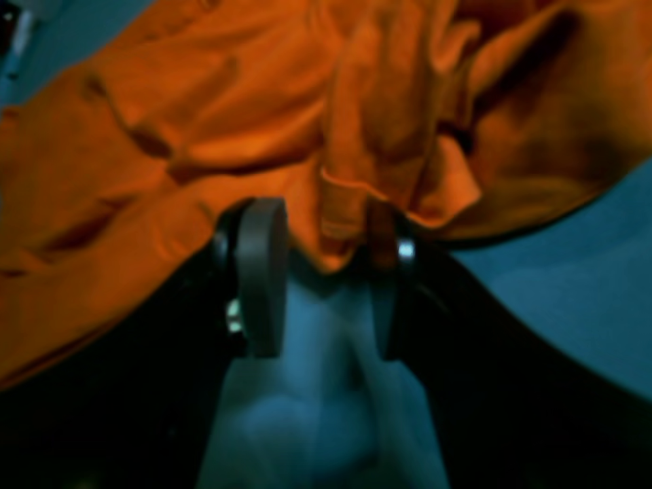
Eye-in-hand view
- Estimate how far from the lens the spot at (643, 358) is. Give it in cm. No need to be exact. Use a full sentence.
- The camera sees the spot at (643, 358) at a depth of 10 centimeters.
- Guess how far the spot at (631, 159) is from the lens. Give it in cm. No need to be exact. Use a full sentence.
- Relative to the camera, the spot at (631, 159) sits at a depth of 11 centimeters.
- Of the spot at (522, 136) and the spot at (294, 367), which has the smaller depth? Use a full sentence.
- The nearer to the camera, of the spot at (522, 136) and the spot at (294, 367), is the spot at (522, 136).
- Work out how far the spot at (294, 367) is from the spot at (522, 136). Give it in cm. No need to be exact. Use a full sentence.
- The actual distance between the spot at (294, 367) and the spot at (522, 136) is close to 13 centimeters.
